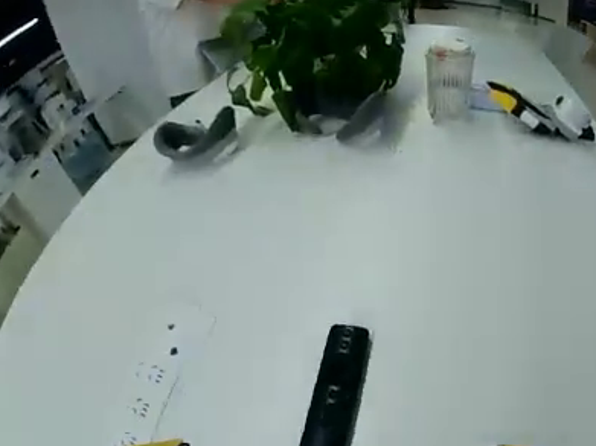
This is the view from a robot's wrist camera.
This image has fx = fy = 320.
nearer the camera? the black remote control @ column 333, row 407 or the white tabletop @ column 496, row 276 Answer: The black remote control is closer.
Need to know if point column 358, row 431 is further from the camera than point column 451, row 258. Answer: No.
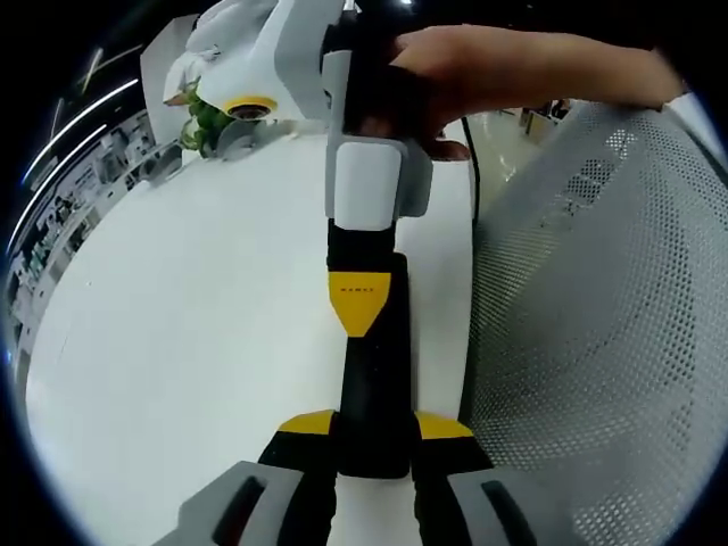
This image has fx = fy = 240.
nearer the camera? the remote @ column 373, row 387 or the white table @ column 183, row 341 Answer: The remote is closer.
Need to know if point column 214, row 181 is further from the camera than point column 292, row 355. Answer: Yes.
